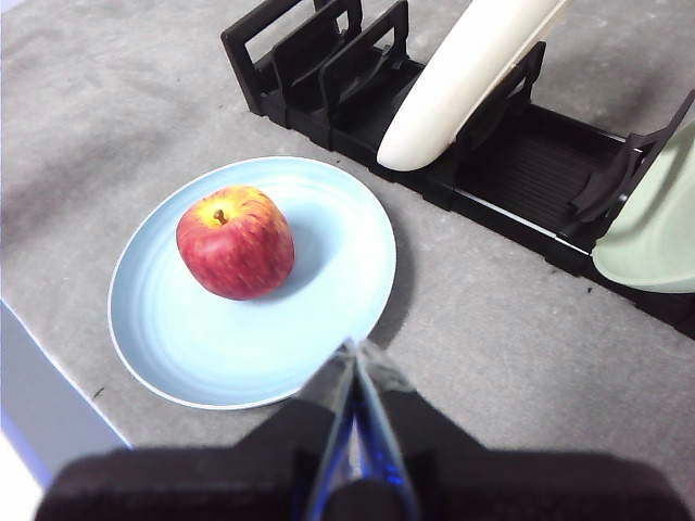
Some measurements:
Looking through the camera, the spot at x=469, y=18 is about 22.0 centimetres away.
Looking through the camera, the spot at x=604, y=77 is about 41.9 centimetres away.
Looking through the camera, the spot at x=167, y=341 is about 33.0 centimetres away.
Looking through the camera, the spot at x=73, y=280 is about 37.6 centimetres away.
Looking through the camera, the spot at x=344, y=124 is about 42.0 centimetres away.
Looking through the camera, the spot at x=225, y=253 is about 28.8 centimetres away.
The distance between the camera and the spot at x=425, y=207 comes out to 37.1 centimetres.
